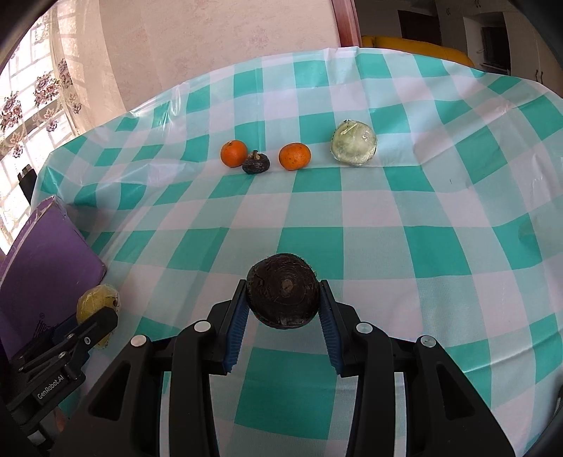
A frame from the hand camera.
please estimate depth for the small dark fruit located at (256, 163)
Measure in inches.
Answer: Somewhere near 11.1 inches.
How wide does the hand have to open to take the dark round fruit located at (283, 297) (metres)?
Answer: About 0.039 metres.
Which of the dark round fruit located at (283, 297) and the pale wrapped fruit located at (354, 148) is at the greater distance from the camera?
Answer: That's the pale wrapped fruit.
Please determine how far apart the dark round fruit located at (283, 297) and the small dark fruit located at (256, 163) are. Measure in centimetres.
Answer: I'd say 21.9 centimetres.
